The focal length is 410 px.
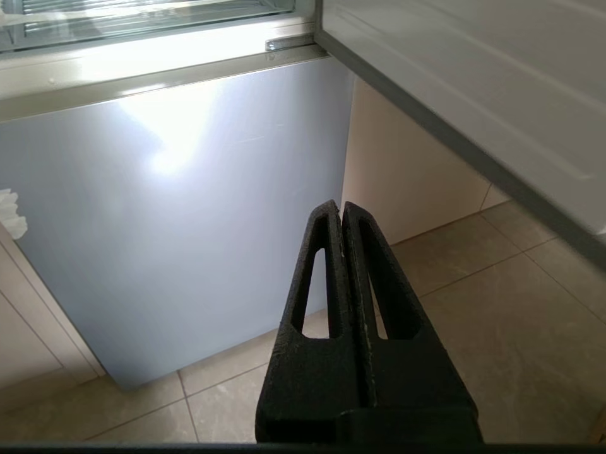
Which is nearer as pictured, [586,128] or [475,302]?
[586,128]

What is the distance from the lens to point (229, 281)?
91.2 cm

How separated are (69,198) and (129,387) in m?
0.588

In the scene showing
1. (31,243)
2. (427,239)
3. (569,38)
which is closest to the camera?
(569,38)

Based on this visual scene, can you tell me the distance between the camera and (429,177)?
1.108 m

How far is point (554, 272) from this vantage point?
4.151 feet

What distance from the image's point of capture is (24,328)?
2.842 ft

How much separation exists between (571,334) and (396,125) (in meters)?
0.776

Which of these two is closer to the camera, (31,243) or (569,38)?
(569,38)

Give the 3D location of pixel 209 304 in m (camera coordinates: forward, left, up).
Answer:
(0.934, 0.210, -0.175)

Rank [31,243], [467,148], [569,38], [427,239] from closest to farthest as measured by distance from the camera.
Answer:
[569,38] < [467,148] < [31,243] < [427,239]

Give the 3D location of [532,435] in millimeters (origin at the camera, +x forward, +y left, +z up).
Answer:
(951, -535, -486)

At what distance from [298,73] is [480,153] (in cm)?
33.4

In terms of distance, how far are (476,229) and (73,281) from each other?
1.188 metres

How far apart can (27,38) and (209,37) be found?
242mm

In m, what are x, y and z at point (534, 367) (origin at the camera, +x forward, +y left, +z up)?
(1.069, -0.606, -0.367)

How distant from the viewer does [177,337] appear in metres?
0.963

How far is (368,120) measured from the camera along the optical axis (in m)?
0.886

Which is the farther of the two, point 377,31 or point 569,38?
point 377,31

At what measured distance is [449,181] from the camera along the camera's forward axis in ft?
3.809

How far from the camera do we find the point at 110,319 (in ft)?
2.733

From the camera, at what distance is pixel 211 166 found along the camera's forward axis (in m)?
0.703

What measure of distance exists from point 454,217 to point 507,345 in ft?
1.336
